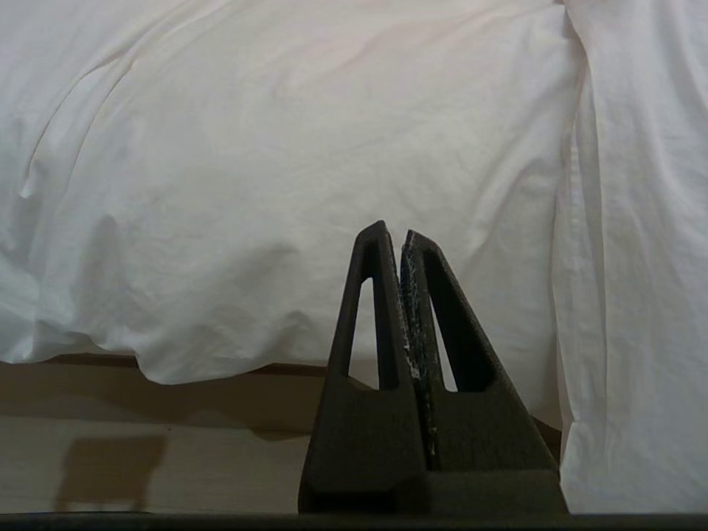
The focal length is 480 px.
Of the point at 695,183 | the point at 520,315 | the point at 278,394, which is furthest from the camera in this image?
the point at 278,394

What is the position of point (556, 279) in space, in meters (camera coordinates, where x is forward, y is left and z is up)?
(0.308, -0.132, -0.009)

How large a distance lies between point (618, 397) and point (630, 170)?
13.9cm

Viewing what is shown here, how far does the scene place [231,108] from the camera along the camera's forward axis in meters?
0.338

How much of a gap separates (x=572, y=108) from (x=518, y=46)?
60 millimetres

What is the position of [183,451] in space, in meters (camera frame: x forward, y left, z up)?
(0.774, 0.275, -0.300)

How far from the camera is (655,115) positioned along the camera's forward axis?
27.0cm

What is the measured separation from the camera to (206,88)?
1.150 ft

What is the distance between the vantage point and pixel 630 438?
11.57 inches

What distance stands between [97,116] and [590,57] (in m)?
0.352

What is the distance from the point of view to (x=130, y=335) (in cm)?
38.4

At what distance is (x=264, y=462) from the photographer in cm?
75.6

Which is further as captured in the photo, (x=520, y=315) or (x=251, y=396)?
(x=251, y=396)

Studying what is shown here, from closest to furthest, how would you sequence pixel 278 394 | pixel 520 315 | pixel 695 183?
pixel 695 183, pixel 520 315, pixel 278 394

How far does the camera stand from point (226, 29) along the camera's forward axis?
382mm

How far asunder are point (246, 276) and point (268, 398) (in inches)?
16.54

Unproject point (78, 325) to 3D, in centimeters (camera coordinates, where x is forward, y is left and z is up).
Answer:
(38.6, 22.0, -4.8)

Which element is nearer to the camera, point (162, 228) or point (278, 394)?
point (162, 228)

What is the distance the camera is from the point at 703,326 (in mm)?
265

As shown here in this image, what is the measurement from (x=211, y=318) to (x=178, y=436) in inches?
21.31

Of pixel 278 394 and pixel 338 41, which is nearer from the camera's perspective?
pixel 338 41

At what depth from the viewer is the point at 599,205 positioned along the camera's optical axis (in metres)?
0.282

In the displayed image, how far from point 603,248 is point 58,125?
1.299 ft
